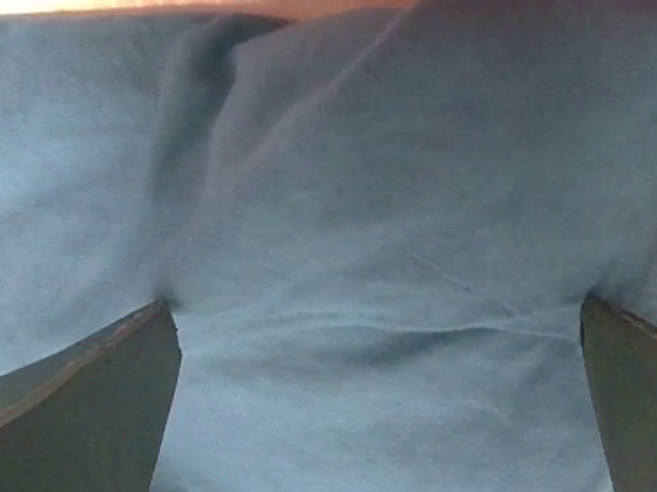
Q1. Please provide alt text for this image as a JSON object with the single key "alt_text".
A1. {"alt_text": "Close-up of creased blue-grey cloth between two dark gripper fingers"}

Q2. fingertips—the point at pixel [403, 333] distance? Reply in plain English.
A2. Approximately 1.2 cm.

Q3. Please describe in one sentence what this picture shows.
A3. The picture shows a close view of wrinkled blue-grey fabric, with two dark gripper fingers entering from the lower left and lower right.

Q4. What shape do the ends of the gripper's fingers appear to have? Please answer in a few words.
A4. Tapered and pointed.

